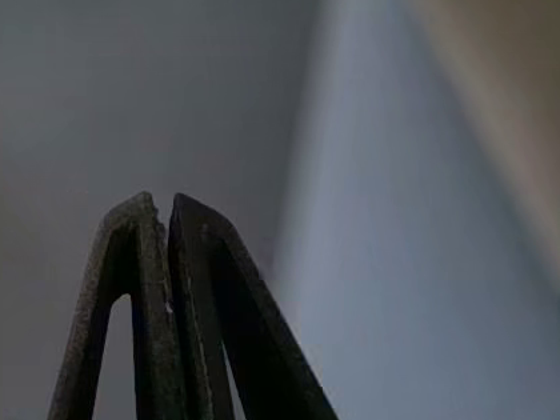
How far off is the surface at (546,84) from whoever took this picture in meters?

Approximately 0.997 meters.

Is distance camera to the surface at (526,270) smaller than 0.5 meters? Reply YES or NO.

NO.

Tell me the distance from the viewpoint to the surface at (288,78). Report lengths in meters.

The depth is 0.723 meters.

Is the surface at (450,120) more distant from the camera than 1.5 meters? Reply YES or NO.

NO.

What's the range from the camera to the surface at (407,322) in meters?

Depth: 0.907 meters.

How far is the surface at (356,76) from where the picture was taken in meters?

Looks like 0.758 meters.

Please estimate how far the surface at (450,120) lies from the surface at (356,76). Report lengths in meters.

Roughly 0.120 meters.

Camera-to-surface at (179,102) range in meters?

About 0.688 meters from the camera.

